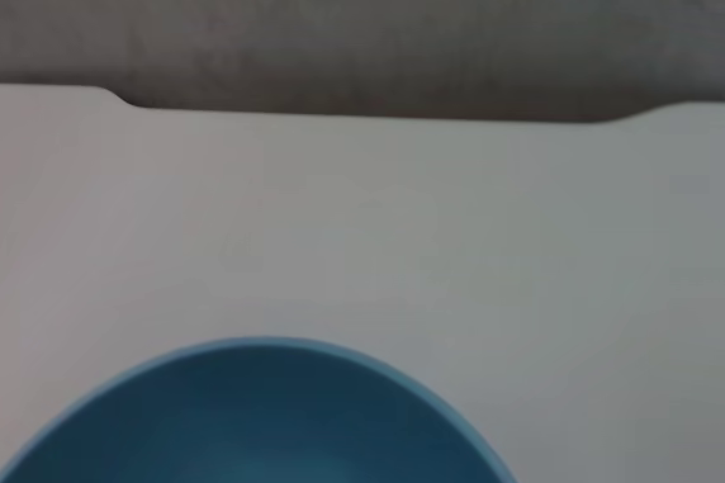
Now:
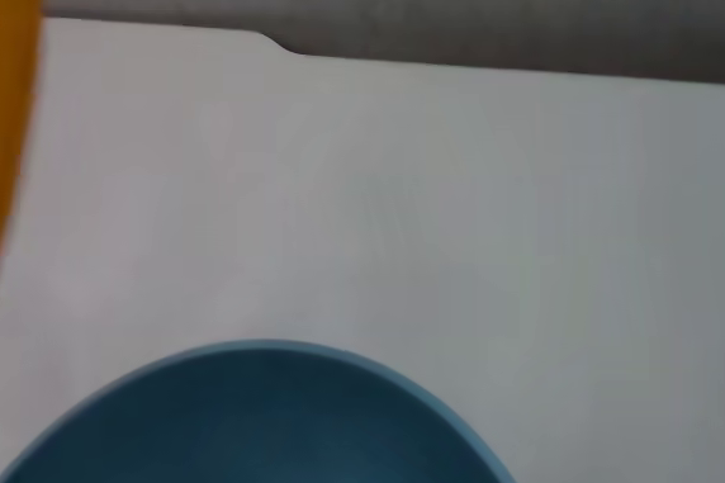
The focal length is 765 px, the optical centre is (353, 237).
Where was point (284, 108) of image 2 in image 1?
[122, 160]
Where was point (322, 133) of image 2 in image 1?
[158, 184]
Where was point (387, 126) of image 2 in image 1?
[221, 174]
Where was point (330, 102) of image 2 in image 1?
[167, 152]
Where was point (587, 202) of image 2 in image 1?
[399, 238]
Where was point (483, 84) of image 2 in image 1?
[312, 130]
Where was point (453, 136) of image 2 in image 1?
[282, 181]
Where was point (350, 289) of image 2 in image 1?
[174, 336]
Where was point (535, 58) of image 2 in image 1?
[363, 104]
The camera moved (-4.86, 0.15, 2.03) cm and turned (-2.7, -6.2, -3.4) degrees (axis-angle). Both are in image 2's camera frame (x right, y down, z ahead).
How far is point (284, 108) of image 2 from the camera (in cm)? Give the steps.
Match in image 1: (122, 160)
Lens distortion: small
Corrected for the turn = (122, 160) rotated by (2.7, 6.2, 3.4) degrees = (215, 115)
Disparity in x = 215 - 284 = -69 px
Pixels from centre = 215 - 353 = -138 px
Depth = (focal length · move right - pixels from centre · move ahead) / disparity = (765 · (-4.86) - (-138) · 2.03) / (-69) = (-3717.9 - (-280.14)) / (-69) = -3437.76 / (-69) = 49.8 cm
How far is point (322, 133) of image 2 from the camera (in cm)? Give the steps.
Match in image 1: (158, 184)
Lens distortion: small
Corrected for the turn = (158, 184) rotated by (2.7, 6.2, 3.4) degrees = (248, 140)
Disparity in x = 248 - 322 = -74 px
Pixels from centre = 248 - 353 = -105 px
Depth = (focal length · move right - pixels from centre · move ahead) / disparity = (765 · (-4.86) - (-105) · 2.03) / (-74) = (-3717.9 - (-213.15)) / (-74) = -3504.75 / (-74) = 47.4 cm
